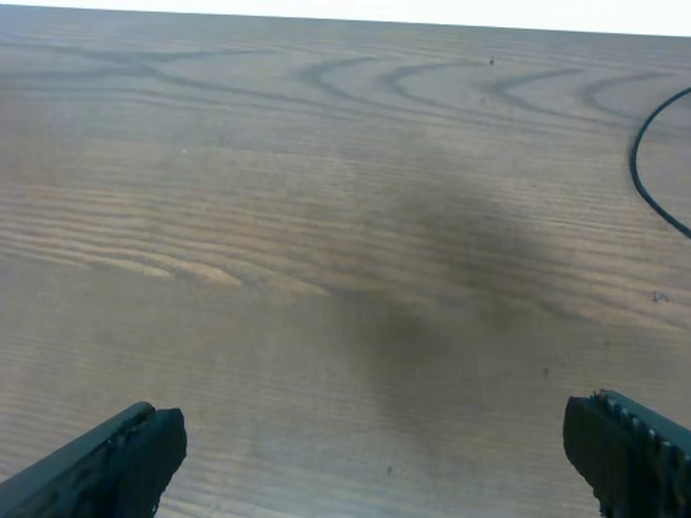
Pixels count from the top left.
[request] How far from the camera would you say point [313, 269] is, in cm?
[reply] The camera is 39.2 cm from point [313, 269].
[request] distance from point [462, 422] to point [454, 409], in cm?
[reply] They're about 1.0 cm apart.
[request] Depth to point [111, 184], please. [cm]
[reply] The depth is 45.5 cm.
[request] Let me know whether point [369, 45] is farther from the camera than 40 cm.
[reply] yes
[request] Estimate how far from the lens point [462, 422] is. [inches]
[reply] It's 12.7 in away.
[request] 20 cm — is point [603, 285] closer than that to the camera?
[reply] no
